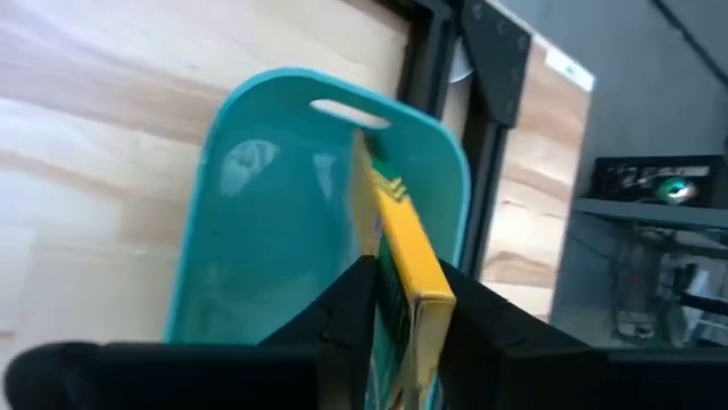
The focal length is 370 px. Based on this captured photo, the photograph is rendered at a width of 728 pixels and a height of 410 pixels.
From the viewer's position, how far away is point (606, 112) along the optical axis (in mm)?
1811

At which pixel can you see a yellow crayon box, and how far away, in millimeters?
(400, 273), 83 millimeters

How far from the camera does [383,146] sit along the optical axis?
16.2 cm

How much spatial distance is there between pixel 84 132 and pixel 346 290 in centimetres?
12.2

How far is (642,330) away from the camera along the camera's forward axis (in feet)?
6.21

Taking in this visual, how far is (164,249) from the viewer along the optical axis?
153 millimetres

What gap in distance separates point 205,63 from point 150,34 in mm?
21

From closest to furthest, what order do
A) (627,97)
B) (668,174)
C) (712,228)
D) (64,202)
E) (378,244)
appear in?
(378,244) < (64,202) < (712,228) < (668,174) < (627,97)

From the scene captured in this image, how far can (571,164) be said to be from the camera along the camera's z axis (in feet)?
1.00

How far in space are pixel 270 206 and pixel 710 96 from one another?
3392mm

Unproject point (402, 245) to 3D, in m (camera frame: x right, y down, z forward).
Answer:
(0.009, 0.009, 0.089)

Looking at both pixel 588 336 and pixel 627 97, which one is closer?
pixel 588 336

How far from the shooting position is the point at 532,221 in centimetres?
28.5

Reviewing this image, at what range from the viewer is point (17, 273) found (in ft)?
0.42

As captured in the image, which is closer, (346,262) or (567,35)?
(346,262)

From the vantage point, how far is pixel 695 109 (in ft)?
7.78

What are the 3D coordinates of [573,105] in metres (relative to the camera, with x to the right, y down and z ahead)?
(0.171, -0.083, 0.300)

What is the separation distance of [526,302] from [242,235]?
0.23 m

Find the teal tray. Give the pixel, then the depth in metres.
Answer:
(267, 216), 0.170 metres
